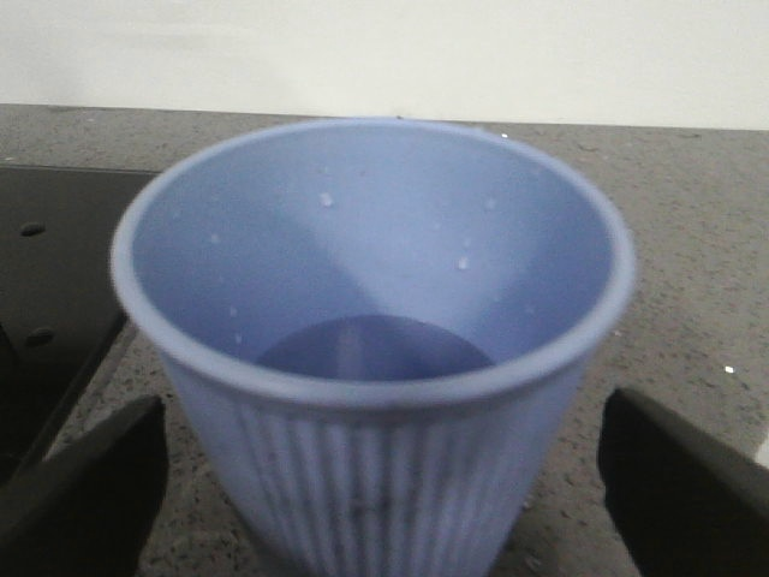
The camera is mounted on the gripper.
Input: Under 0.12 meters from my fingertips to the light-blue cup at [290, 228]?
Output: Yes
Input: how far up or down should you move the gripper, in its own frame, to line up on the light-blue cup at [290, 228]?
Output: Up 0.032 meters
